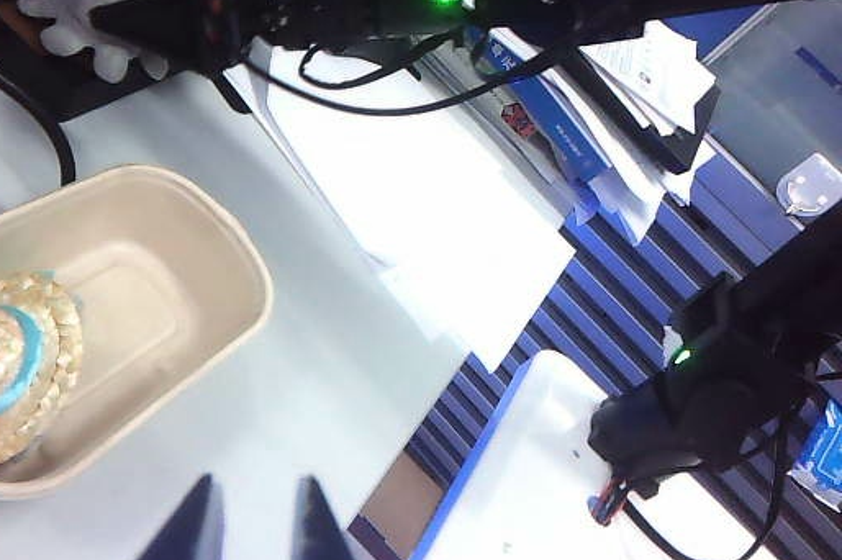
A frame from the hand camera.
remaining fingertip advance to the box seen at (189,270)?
approximately 27.0 cm
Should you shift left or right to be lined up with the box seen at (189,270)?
left
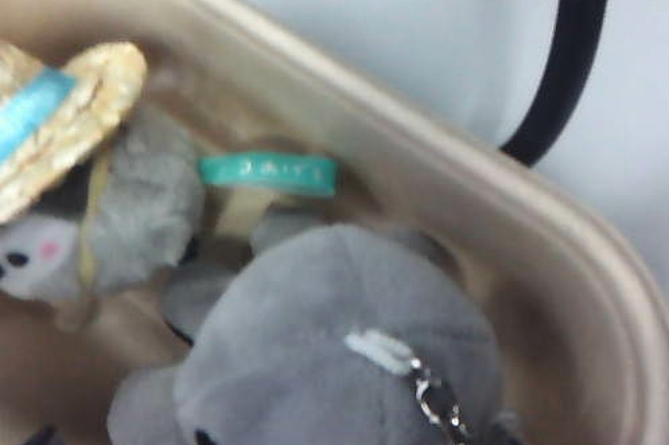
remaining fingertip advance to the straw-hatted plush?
approximately 3.4 cm
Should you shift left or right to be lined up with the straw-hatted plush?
left
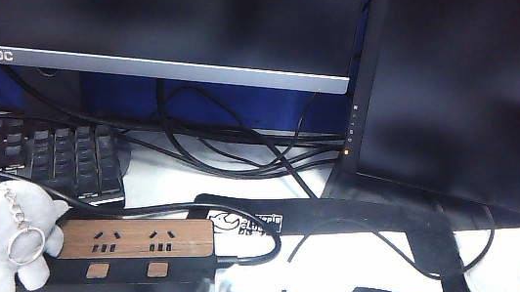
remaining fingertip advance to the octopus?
approximately 13.0 cm
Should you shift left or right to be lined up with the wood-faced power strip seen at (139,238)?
left
